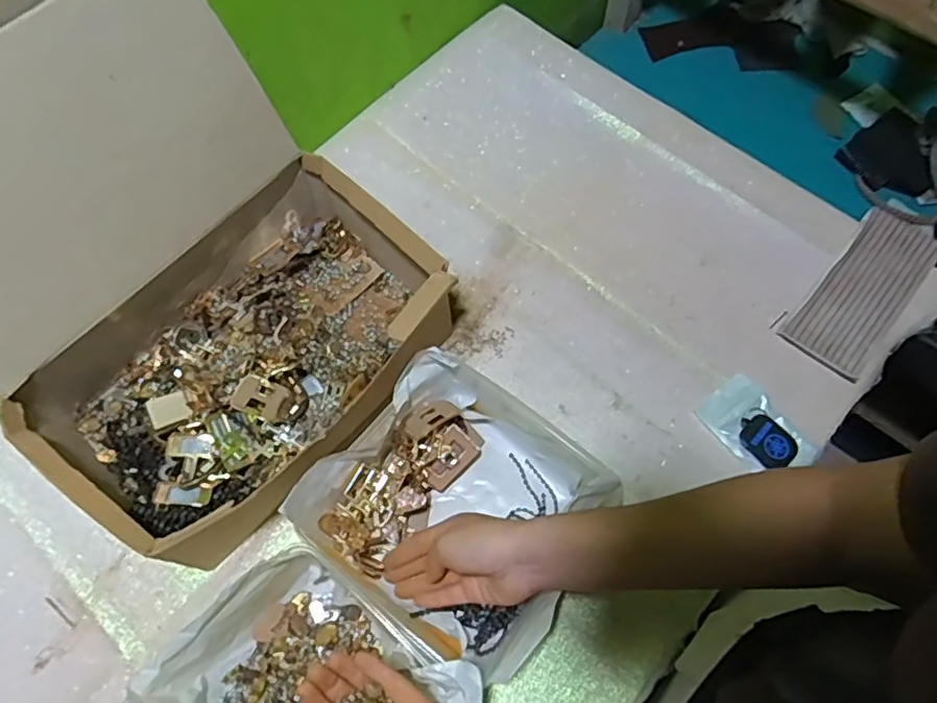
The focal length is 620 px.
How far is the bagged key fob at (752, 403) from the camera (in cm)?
58.0
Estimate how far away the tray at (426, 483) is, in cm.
51.7
